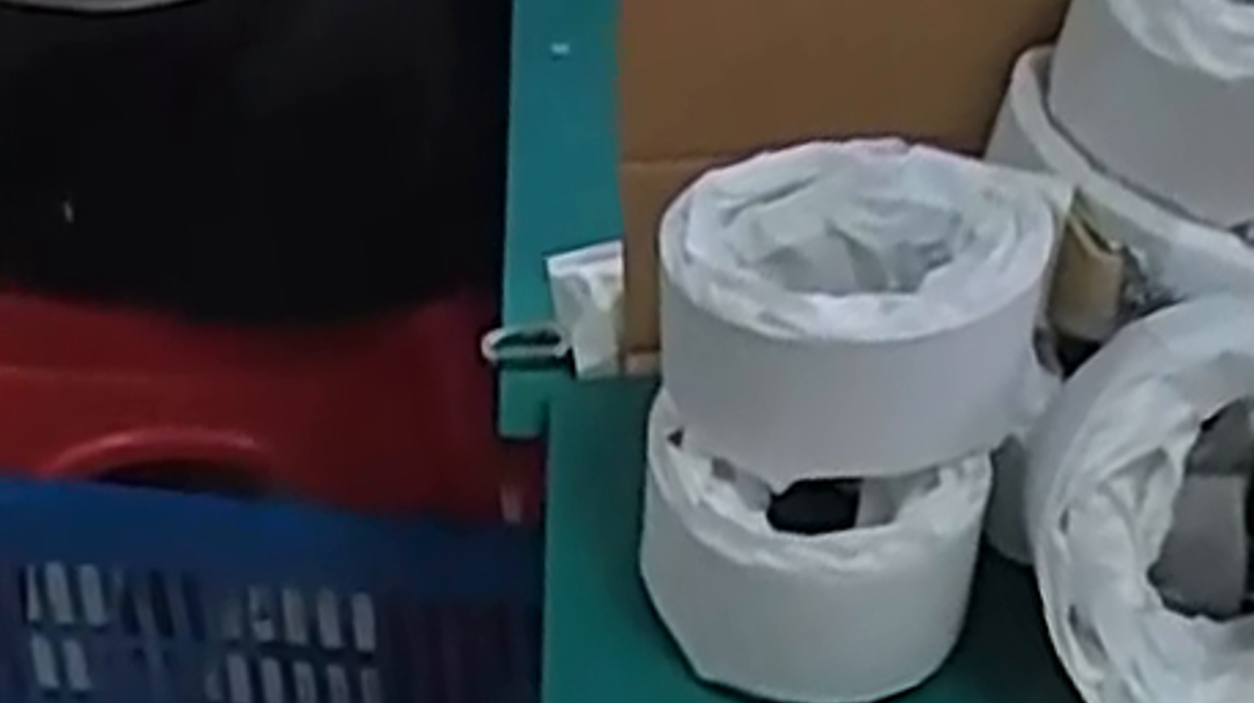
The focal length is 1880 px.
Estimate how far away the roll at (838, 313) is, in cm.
48.1
